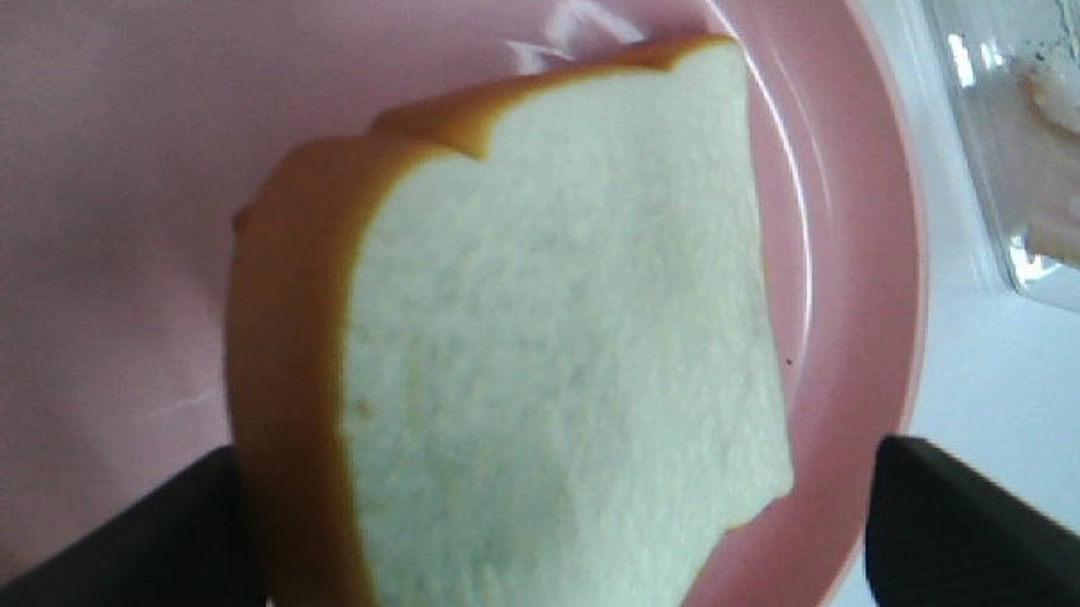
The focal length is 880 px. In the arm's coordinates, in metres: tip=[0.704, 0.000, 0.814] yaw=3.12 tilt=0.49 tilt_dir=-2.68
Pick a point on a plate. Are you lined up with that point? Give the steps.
Plate: at (191, 29)
Spot straight below the gripper: (406, 370)
Offset right in the image: about -0.039 m
Offset up in the image: about 0.067 m
Image right, in the arm's axes = (cos(yaw), sin(yaw)) = (cos(3.12), sin(3.12)) = (-1.000, 0.022)
Image up, in the arm's axes = (-sin(yaw), cos(yaw)) = (-0.022, -1.000)
Move = offset right * image right + offset up * image up = -0.039 * (-1.000, 0.022) + 0.067 * (-0.022, -1.000) = (0.038, -0.068) m
Goal = tip + move = (0.704, 0.000) + (0.038, -0.068) = (0.742, -0.068) m
Distance to move = sqrt(0.038^2 + (-0.068)^2) = 0.078 m
Lined up (within 0.02 m)? 0.078 >= 0.02, so no
